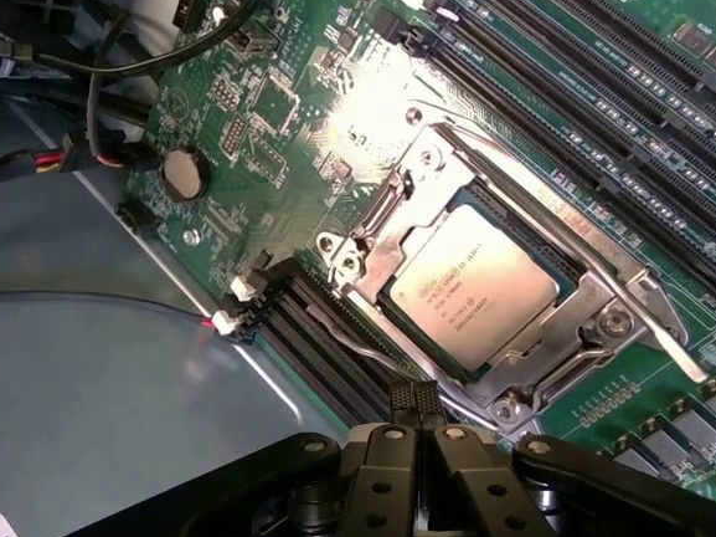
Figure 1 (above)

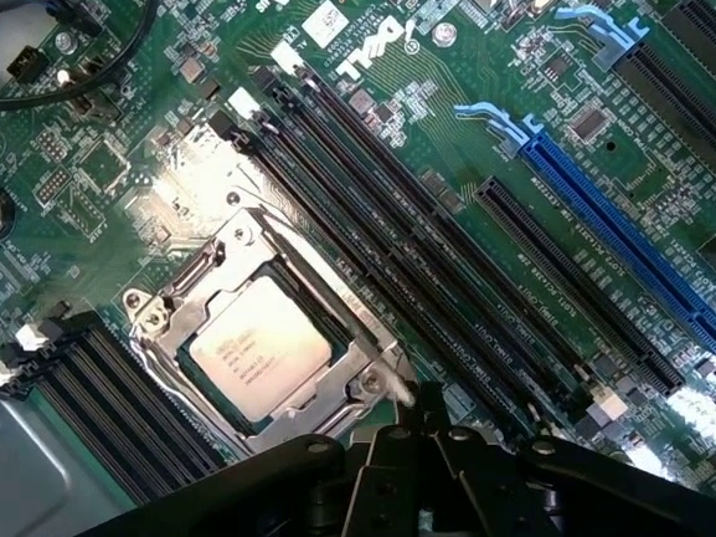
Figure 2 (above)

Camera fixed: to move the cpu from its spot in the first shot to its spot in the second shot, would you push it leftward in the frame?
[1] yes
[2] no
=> [1]
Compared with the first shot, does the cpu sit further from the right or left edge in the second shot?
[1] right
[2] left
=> [1]
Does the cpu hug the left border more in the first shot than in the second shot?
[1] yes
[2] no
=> [2]
